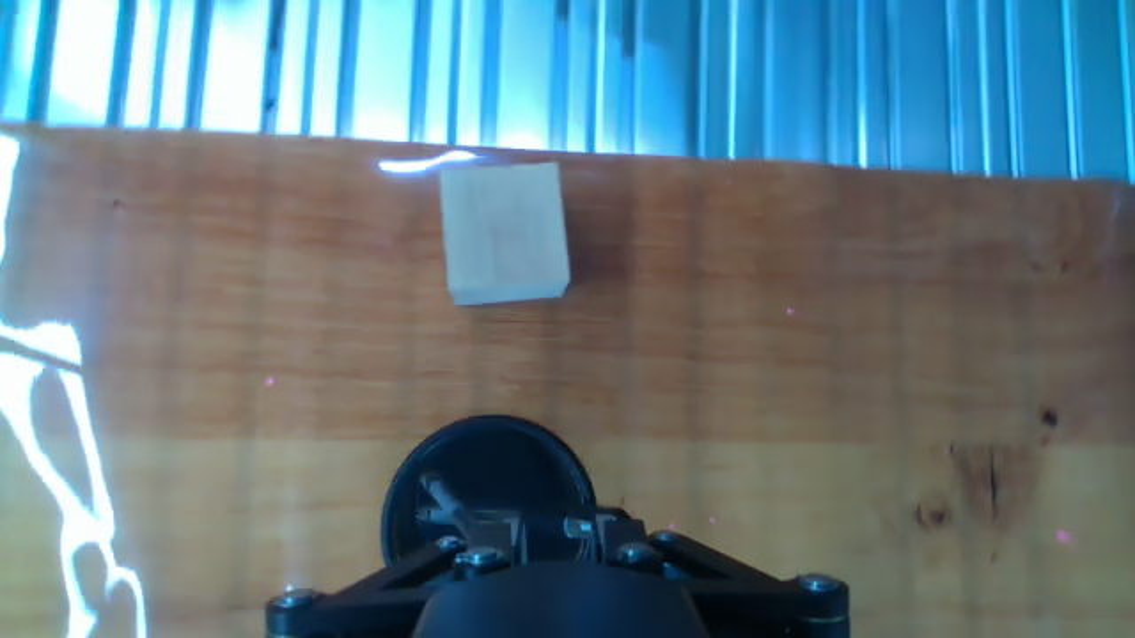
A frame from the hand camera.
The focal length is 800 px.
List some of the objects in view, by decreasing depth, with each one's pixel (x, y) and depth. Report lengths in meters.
white wooden block: [504, 234], 0.389 m
black round object: [495, 461], 0.342 m

